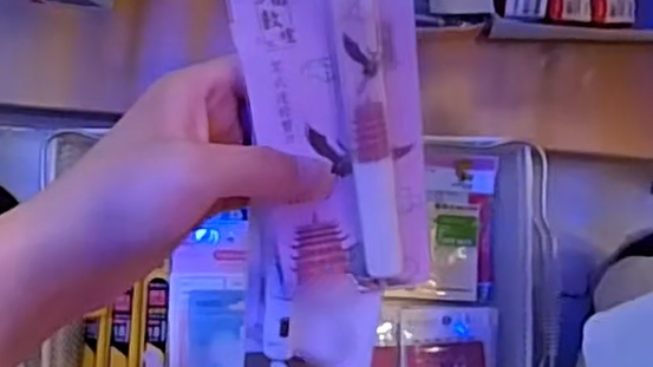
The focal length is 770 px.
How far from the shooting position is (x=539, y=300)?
1.862 feet

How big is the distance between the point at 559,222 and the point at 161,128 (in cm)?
55.6

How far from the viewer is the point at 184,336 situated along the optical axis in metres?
0.606

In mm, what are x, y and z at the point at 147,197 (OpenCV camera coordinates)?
(-58, 5, 249)

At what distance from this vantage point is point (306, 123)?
281 mm

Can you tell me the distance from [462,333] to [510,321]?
4.3cm

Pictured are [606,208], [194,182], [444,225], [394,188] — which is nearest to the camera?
[194,182]

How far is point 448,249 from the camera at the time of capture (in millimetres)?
614

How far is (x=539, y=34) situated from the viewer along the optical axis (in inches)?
23.61

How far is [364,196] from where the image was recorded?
28.8 cm

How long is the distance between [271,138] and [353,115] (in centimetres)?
3.3

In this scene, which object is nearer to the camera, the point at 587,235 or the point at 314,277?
the point at 314,277

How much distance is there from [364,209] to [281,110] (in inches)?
1.96

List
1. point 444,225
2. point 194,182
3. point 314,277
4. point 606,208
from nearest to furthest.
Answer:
point 194,182 < point 314,277 < point 444,225 < point 606,208

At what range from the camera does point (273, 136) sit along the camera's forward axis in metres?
0.280

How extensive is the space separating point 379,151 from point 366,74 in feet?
0.101

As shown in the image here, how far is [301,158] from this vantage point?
280mm

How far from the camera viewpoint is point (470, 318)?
58.6cm

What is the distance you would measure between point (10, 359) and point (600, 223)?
59.3 centimetres

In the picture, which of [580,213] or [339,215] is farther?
[580,213]

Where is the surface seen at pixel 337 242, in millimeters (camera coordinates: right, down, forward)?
(4, 24, 310)

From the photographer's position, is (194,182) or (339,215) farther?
(339,215)

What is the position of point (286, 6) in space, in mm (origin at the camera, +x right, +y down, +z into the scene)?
(-13, -59, 256)
